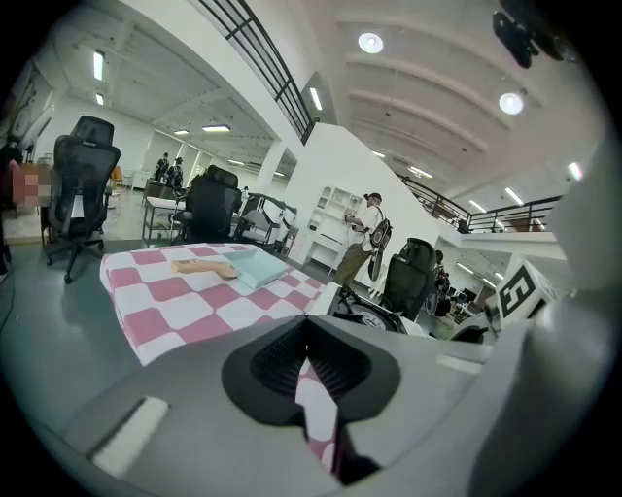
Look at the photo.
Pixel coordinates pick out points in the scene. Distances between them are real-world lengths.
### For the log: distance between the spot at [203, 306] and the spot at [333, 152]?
About 394 centimetres.

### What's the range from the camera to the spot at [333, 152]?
Somewhere near 321 centimetres.

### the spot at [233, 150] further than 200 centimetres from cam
yes

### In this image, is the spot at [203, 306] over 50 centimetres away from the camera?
no

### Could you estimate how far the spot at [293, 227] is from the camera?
Roughly 325 centimetres from the viewpoint.

